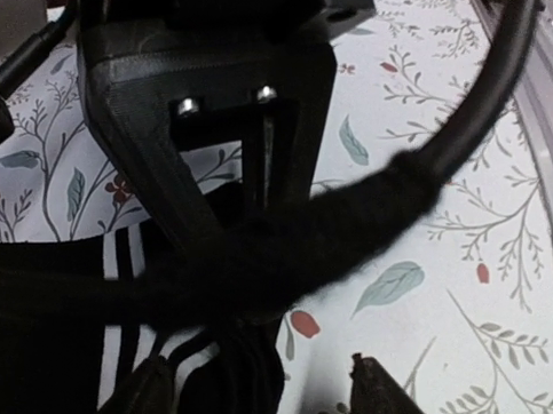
The range from the camera to the spot at column 179, row 71 is 78 mm.
The spot at column 453, row 308 is at a depth of 125 mm.
The spot at column 458, row 291 lies at roughly 128 mm from the camera.
The extra depth of the spot at column 293, row 326 over the spot at column 328, row 22 is 36 mm.
Relative to the camera, the spot at column 89, row 42 sits at a depth of 72 mm.
The Euclidean distance from the spot at column 453, row 308 to the spot at column 293, row 326 measures 57 mm.
From the lens, the spot at column 254, row 89 is about 91 mm away.
